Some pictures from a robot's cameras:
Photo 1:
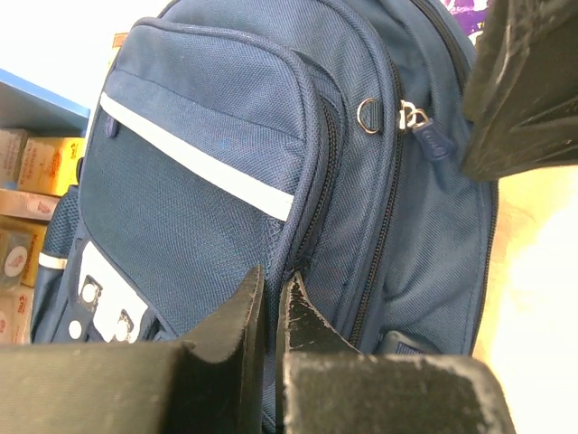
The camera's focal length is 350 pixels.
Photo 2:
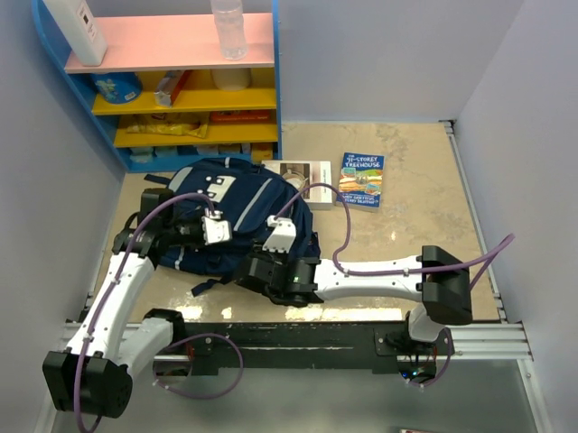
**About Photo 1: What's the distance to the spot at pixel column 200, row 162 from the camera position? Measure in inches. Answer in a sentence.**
The photo places the spot at pixel column 200, row 162 at a depth of 5.7 inches.

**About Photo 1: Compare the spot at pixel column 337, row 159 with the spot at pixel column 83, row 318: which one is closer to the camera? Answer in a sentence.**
Of the spot at pixel column 337, row 159 and the spot at pixel column 83, row 318, the lower depth value goes to the spot at pixel column 337, row 159.

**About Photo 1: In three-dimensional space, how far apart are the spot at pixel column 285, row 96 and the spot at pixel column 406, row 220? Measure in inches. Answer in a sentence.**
From the spot at pixel column 285, row 96 to the spot at pixel column 406, row 220 it is 3.3 inches.

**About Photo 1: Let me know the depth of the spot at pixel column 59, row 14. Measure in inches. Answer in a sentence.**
The distance from the camera to the spot at pixel column 59, row 14 is 19.2 inches.

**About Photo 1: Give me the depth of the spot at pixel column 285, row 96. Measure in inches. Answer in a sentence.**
Relative to the camera, the spot at pixel column 285, row 96 sits at a depth of 4.8 inches.

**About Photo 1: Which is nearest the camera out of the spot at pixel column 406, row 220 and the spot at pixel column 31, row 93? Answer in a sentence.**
Between the spot at pixel column 406, row 220 and the spot at pixel column 31, row 93, the one that comes first in depth is the spot at pixel column 406, row 220.

